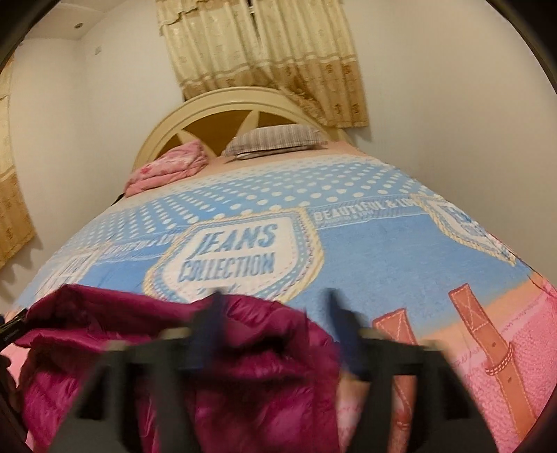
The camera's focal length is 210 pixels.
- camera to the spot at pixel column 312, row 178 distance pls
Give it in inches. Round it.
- I'd estimate 27 in.
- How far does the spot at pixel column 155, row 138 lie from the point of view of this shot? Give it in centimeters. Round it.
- Depth: 144 cm.
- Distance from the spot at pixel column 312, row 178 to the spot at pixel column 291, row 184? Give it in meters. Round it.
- 0.08 m
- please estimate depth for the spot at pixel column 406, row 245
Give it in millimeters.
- It's about 307 mm away.
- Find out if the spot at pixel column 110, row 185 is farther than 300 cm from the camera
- Nope.
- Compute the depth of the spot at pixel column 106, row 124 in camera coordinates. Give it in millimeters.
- Close to 1343 mm.
